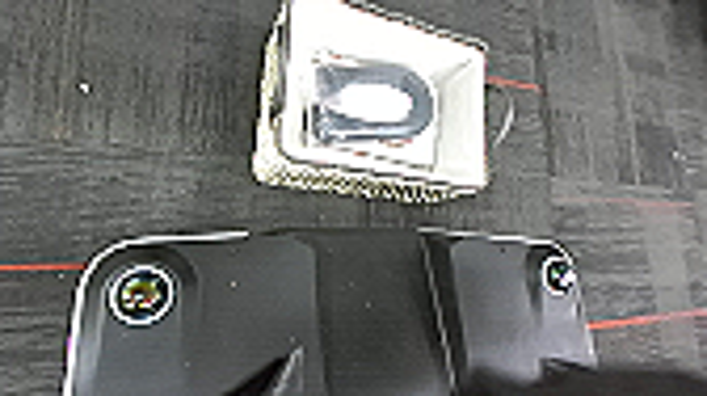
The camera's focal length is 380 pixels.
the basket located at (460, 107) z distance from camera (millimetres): 746
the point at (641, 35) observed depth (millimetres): 1266
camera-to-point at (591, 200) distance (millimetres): 1045
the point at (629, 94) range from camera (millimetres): 1188
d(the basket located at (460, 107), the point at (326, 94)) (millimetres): 269
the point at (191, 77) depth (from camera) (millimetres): 679
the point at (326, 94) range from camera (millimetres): 693
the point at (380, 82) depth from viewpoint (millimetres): 743
